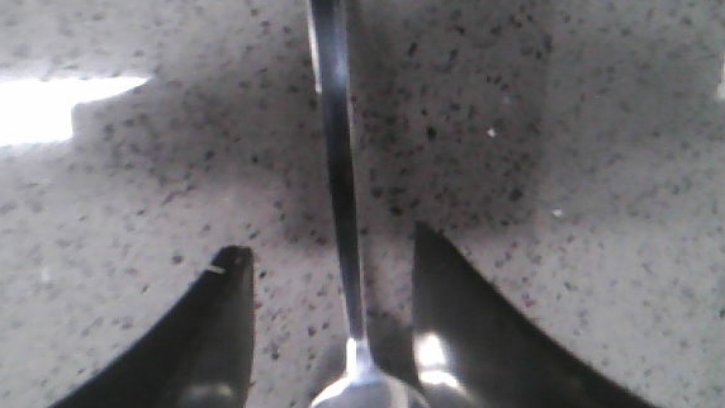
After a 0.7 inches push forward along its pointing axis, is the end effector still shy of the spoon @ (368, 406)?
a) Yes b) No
a) Yes
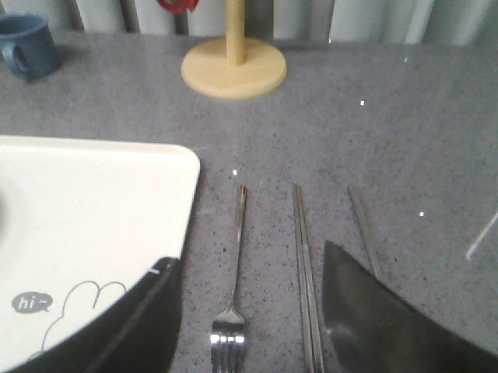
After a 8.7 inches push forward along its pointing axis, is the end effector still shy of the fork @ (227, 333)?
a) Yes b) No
b) No
